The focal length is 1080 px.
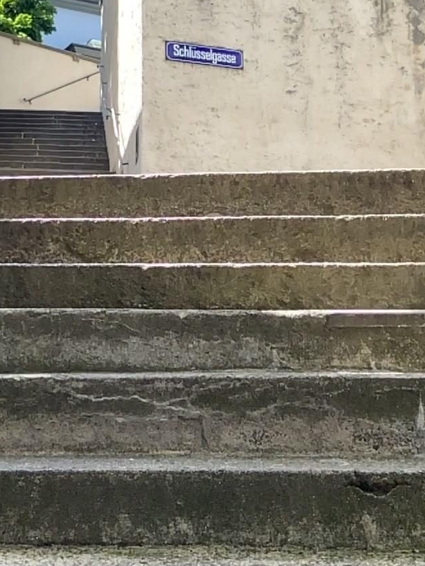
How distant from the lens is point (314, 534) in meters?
1.98

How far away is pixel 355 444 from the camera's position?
2223mm

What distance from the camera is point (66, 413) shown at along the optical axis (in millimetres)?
2355

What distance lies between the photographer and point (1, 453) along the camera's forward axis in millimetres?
2184

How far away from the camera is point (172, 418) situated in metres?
2.33

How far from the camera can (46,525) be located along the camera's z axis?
201 centimetres
